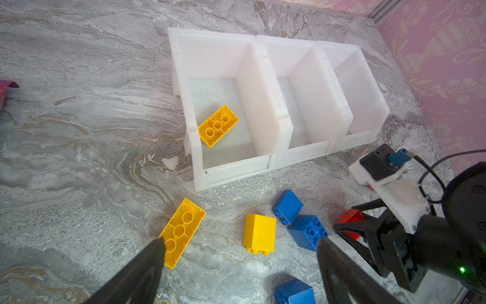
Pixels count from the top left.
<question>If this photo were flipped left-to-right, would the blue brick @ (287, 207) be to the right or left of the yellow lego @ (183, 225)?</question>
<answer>left</answer>
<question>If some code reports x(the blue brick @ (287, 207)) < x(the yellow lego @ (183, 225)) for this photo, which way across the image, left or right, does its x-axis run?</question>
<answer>left</answer>
